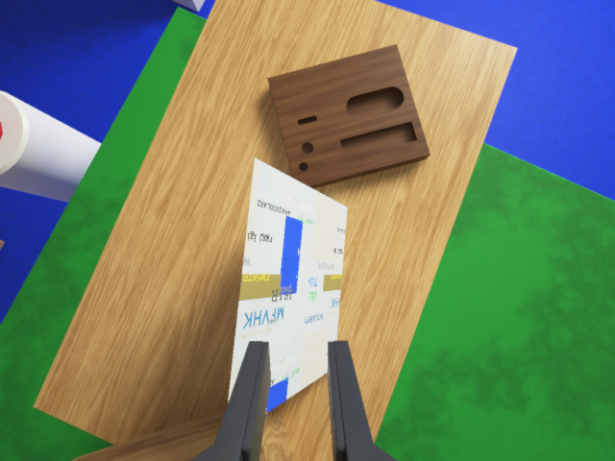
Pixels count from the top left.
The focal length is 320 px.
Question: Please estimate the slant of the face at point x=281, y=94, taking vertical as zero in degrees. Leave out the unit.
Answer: 90

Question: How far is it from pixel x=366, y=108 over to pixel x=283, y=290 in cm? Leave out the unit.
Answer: 20

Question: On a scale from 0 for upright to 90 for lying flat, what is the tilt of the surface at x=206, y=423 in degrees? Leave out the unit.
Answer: 0

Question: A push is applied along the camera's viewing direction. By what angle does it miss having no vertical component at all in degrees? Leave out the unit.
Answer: 84

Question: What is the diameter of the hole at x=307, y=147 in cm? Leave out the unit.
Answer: 1

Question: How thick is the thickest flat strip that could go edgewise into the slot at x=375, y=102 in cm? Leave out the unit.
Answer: 2

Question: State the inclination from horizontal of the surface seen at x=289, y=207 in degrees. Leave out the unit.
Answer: 65

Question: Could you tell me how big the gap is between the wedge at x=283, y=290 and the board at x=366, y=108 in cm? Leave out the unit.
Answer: 1

